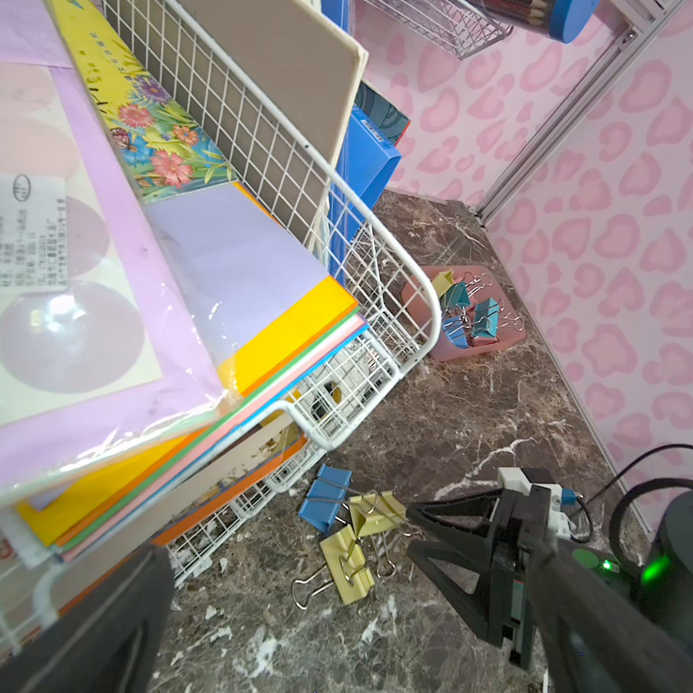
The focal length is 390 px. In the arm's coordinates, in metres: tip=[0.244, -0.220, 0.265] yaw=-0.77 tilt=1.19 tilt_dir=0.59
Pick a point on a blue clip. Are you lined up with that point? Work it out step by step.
Blue clip: at (319, 511)
Spot straight below the gripper: (189, 637)
Gap right in the picture: about 0.087 m
Gap up in the picture: about 0.087 m
Picture right, in the arm's axes = (cos(yaw), sin(yaw)) = (cos(-0.77), sin(-0.77)) = (0.718, -0.696)
Picture up, in the arm's axes = (-sin(yaw), cos(yaw)) = (0.696, 0.718)
Move = gap right * picture right + gap up * picture up = 0.087 * (0.718, -0.696) + 0.087 * (0.696, 0.718) = (0.123, 0.002) m
Target = tip + move = (0.244, -0.220) + (0.123, 0.002) = (0.367, -0.218) m
Distance to move = sqrt(0.123^2 + 0.002^2) = 0.123 m
Lined up (within 0.02 m)? 0.123 >= 0.02, so no
